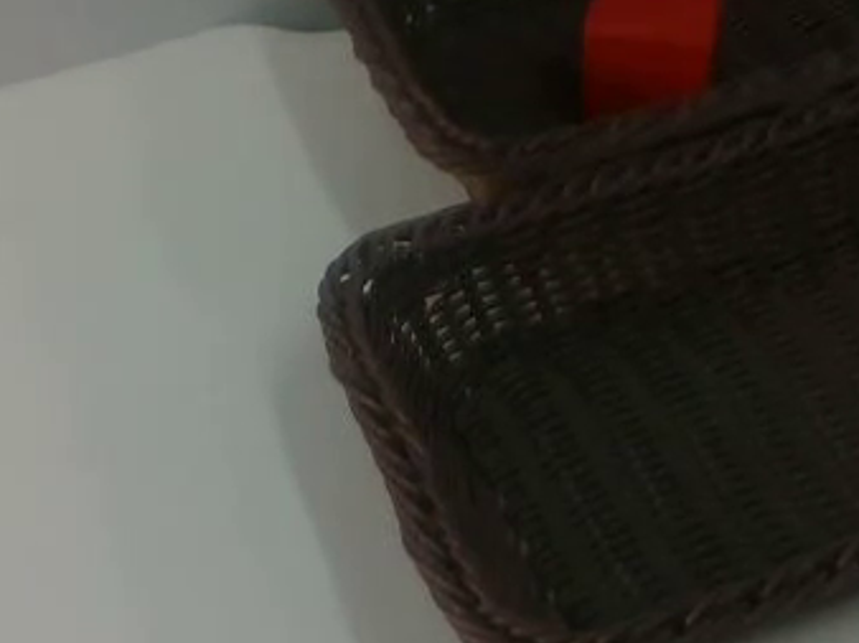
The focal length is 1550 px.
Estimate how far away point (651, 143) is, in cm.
55.9
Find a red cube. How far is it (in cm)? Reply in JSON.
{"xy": [656, 3], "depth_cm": 60.6}
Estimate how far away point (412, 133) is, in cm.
56.4
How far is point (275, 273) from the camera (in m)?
0.616
